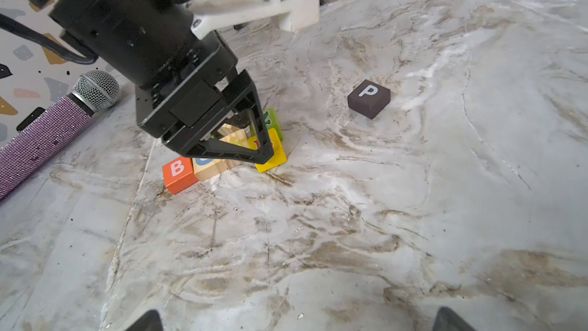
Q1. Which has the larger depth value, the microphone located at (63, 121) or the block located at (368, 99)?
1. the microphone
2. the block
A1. 1.

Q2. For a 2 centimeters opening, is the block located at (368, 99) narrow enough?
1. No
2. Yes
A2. 1.

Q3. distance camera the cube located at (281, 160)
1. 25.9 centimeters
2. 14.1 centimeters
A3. 1.

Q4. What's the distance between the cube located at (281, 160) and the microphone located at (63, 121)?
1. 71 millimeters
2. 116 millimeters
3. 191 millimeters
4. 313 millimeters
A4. 4.

